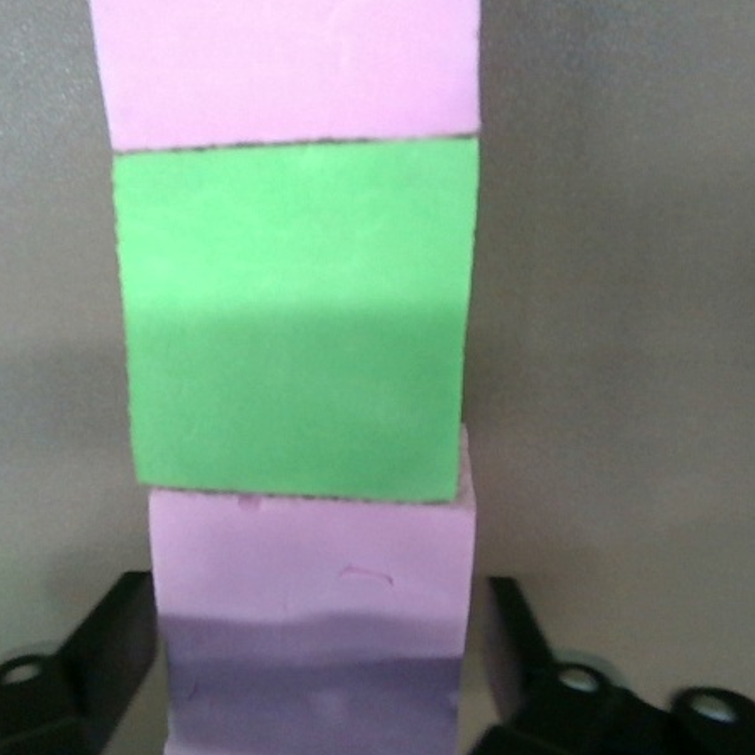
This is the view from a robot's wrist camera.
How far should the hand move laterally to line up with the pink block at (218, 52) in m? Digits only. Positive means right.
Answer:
-0.012
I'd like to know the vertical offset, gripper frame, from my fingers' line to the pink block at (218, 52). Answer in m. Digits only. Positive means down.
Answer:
-0.117
